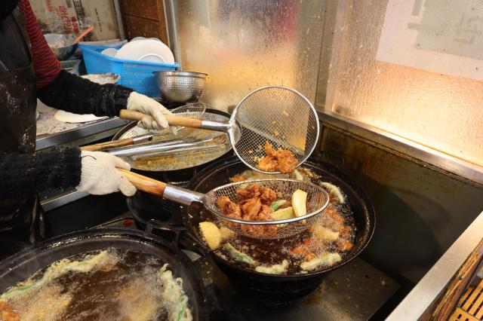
Hey, how wide's the white cotton glove seen at 103,174? A rough figure will do.
around 116 millimeters

what is distance between the white cotton glove seen at 103,174 and the blue plastic basket seen at 125,69
A rough figure will do.
around 750 millimeters

I'm trying to figure out if the dark jacket sleeve seen at 84,96 or the blue plastic basket seen at 125,69 is closer to the camera. Which?
the dark jacket sleeve

